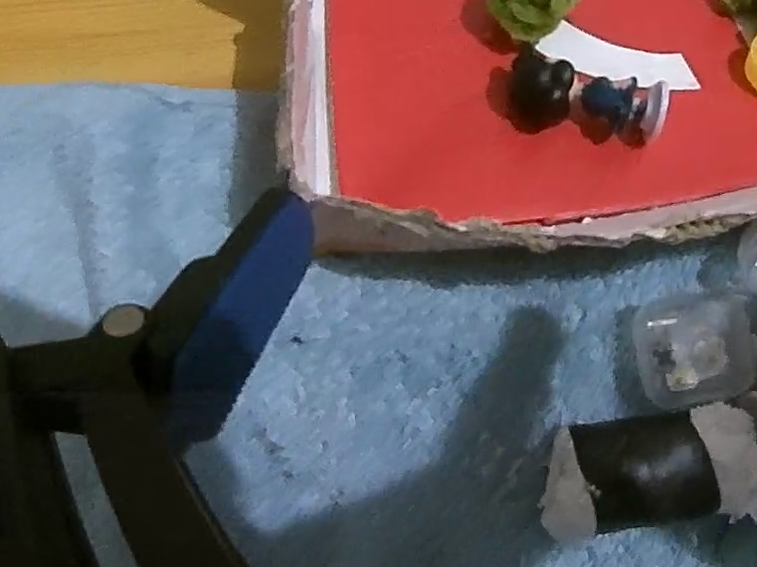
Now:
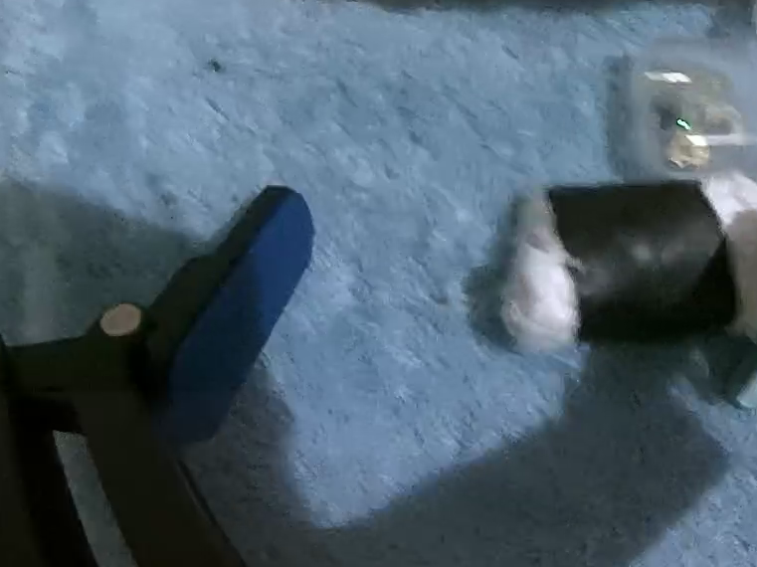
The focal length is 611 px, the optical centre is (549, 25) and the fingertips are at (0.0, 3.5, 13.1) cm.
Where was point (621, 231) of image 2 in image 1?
[627, 460]
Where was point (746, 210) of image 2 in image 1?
[723, 436]
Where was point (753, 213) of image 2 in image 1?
[729, 438]
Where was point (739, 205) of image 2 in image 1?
[721, 431]
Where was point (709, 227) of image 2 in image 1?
[696, 449]
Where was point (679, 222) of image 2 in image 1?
[672, 448]
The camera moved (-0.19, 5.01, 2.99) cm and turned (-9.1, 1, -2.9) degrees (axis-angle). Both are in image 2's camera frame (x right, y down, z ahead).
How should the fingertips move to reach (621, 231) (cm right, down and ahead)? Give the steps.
In image 1: (627, 460)
Lens distortion: too large to triangulate
Depth by eye: about 11.1 cm
Right of the camera: about 1.4 cm
Down from the camera: about 3.9 cm
Offset = (right, down, depth) - fingertips = (1.4, 3.9, 11.1) - (0.0, 3.5, 13.1) = (1.4, 0.4, -2.0) cm
Between the fingers? yes
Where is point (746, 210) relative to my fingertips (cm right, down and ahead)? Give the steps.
In image 1: (723, 436)
Lens distortion: too large to triangulate
Depth by eye: about 11.7 cm
Right of the camera: about 4.0 cm
Down from the camera: about 3.8 cm
Offset = (right, down, depth) - fingertips = (4.0, 3.8, 11.7) - (0.0, 3.5, 13.1) = (4.0, 0.3, -1.4) cm
Between the fingers? maybe
